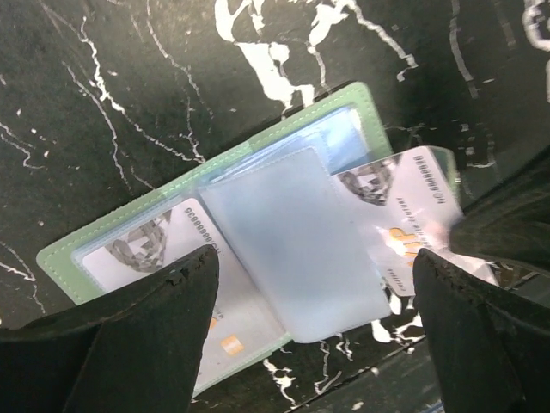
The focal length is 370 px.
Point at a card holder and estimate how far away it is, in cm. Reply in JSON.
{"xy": [278, 211], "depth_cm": 16.1}
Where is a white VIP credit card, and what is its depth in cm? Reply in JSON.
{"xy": [394, 189], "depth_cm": 15.7}
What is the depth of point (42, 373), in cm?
5.5
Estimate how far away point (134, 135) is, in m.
0.150
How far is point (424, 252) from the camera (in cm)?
13.7
